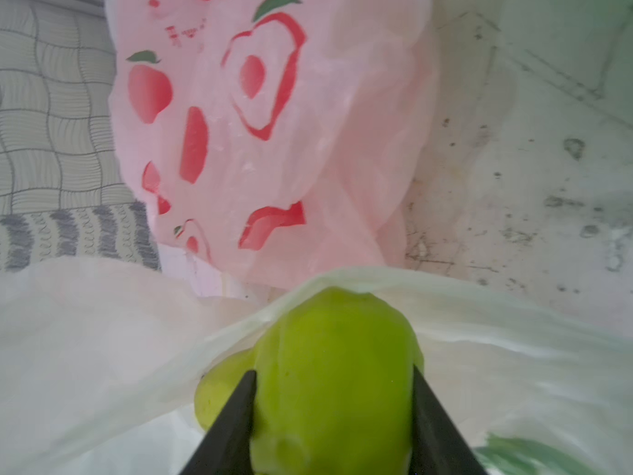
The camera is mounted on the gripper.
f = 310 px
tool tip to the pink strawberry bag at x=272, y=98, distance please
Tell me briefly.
About 136 mm.
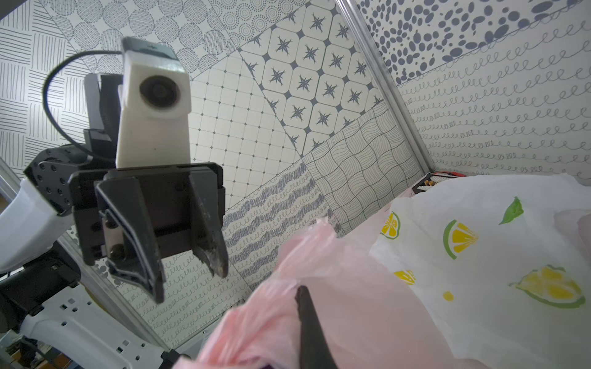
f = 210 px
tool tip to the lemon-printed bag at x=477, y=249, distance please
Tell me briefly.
About 392 mm.
